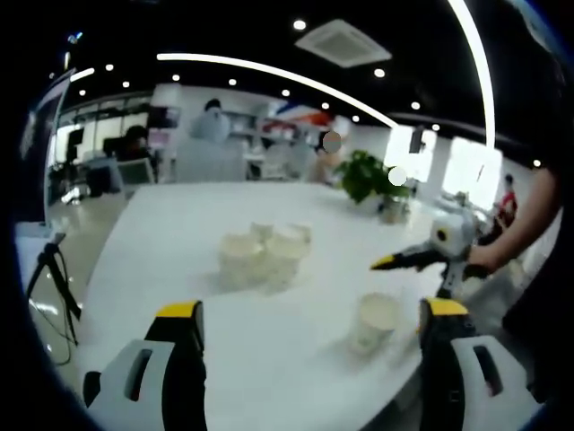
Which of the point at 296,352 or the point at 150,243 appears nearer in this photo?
the point at 296,352

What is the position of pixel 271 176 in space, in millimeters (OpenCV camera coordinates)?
(-523, -661, 2767)

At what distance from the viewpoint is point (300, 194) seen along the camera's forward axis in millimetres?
1074

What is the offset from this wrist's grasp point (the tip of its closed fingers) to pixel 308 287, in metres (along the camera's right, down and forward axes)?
(0.008, 0.084, 0.246)

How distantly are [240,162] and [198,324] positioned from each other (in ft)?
3.909

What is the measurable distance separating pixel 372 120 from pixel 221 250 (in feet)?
21.982

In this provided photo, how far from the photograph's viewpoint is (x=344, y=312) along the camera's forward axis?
0.318 m

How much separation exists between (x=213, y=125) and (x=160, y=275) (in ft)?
7.071

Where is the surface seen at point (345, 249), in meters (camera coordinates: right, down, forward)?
(0.116, 0.083, 0.552)

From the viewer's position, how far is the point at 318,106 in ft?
17.179

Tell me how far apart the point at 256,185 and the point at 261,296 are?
904 mm

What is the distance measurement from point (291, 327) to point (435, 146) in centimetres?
580.7

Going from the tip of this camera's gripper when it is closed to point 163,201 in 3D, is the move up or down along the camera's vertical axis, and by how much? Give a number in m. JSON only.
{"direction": "up", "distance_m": 0.131}

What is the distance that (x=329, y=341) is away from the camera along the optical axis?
0.829 ft

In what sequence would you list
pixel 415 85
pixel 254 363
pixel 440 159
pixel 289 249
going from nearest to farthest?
1. pixel 254 363
2. pixel 289 249
3. pixel 415 85
4. pixel 440 159

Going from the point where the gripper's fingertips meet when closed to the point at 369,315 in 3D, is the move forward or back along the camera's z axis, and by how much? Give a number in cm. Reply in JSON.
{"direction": "forward", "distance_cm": 9.4}

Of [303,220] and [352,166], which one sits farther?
[352,166]

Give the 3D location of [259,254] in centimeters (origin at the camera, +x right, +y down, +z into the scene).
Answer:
(-8.5, 6.1, 33.9)

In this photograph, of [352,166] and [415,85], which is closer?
[352,166]

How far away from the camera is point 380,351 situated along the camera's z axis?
236 mm

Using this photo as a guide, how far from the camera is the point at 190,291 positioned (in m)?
0.285

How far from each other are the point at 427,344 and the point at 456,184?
551.0 cm

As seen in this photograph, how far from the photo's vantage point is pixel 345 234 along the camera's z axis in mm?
651

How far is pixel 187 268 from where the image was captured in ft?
1.112

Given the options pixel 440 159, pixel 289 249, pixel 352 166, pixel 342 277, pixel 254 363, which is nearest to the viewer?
pixel 254 363

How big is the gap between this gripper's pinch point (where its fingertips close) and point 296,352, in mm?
172

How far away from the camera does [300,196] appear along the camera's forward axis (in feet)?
3.411
